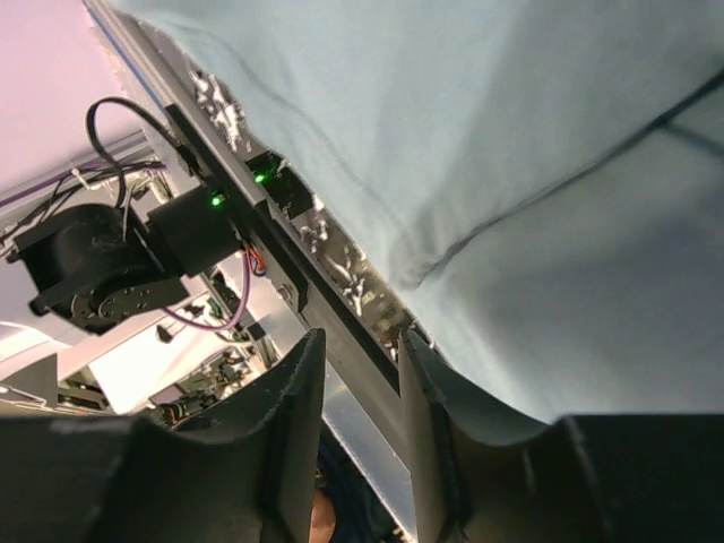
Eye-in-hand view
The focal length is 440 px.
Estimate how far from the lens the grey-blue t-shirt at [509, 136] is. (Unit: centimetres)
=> 9 cm
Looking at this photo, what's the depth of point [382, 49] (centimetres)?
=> 11 cm
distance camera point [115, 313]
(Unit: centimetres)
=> 32 cm
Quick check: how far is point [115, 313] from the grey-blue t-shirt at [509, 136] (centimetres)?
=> 31 cm
